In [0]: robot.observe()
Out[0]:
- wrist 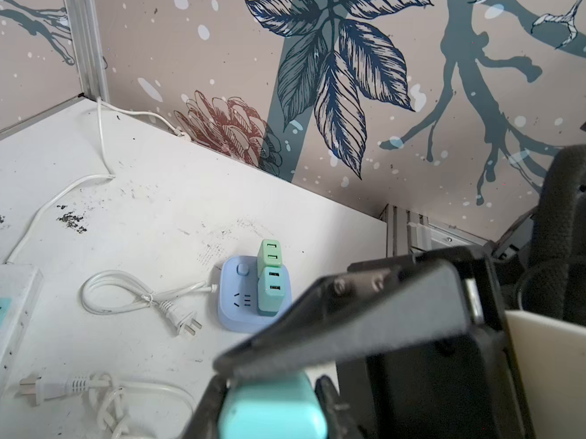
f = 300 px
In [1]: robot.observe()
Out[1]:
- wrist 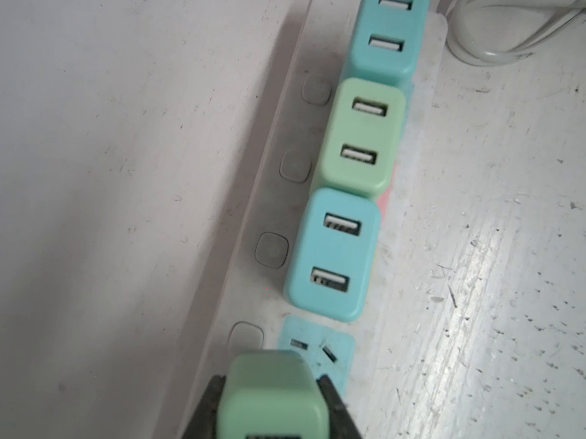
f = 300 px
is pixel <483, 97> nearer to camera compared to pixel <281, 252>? no
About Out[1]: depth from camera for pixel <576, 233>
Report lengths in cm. ~18.2 cm
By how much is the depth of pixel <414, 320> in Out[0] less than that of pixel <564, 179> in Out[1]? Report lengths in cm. 9.3 cm
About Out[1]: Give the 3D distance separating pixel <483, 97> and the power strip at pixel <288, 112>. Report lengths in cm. ~12.7 cm
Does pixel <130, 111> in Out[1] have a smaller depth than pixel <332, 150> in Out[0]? yes
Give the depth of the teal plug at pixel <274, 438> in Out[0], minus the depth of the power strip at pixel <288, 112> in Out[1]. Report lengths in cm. -9.0 cm
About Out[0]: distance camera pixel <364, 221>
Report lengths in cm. ~61.5 cm
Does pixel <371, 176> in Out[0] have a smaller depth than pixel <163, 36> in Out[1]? no
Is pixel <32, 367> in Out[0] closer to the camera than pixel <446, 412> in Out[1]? no
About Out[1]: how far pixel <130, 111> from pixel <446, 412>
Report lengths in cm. ~24.9 cm
